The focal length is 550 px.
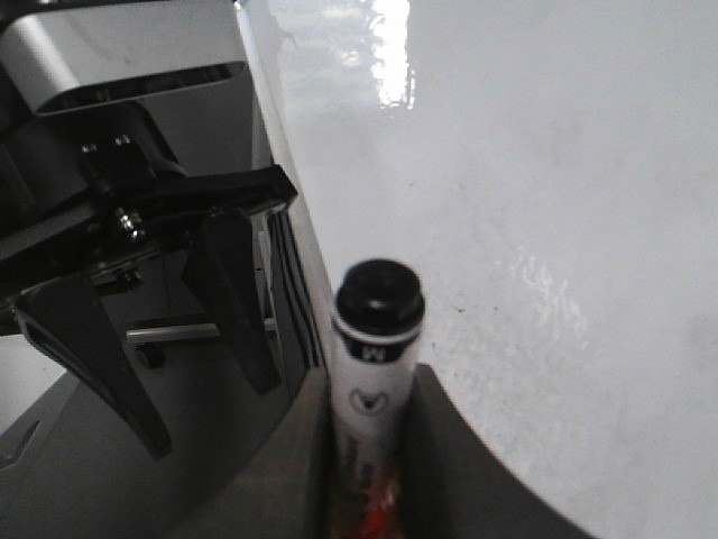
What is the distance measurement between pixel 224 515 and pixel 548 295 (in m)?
0.27

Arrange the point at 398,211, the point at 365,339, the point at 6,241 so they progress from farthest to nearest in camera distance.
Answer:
the point at 398,211, the point at 6,241, the point at 365,339

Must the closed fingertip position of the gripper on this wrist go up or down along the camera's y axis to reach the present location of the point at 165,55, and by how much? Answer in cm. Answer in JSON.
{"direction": "up", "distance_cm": 9.1}

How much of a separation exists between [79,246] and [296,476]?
162 mm

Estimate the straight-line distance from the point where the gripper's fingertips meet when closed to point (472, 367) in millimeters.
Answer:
211

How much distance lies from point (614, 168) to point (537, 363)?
11.6cm

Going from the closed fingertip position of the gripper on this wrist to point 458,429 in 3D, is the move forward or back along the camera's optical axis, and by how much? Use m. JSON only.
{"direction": "back", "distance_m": 0.034}

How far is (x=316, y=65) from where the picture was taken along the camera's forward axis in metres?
0.57

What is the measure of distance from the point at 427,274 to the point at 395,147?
4.90 inches

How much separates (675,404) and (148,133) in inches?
9.86

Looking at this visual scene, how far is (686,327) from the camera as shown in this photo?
0.26 m

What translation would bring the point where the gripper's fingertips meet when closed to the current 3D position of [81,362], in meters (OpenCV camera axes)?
(-0.101, 0.005, 0.079)

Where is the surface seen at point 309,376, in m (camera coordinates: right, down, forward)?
(-0.011, 0.024, 0.110)

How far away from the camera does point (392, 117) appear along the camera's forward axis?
0.46 meters

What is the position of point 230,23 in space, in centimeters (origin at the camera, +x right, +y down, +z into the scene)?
(-4.2, -7.4, 17.4)

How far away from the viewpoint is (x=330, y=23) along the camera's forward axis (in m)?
0.59

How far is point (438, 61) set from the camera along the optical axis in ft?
1.46

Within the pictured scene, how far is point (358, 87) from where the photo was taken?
50.5 centimetres

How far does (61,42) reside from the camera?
0.15 meters

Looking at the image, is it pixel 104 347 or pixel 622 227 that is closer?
pixel 104 347

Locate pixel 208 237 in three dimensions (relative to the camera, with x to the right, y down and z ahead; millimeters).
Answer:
(-63, -8, 223)

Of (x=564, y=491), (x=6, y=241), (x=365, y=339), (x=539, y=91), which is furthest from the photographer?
(x=539, y=91)

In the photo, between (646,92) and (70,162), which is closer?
(70,162)

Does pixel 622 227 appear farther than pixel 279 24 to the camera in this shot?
No

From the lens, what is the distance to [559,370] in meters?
0.28

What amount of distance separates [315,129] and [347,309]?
465mm

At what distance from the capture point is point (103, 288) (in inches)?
8.49
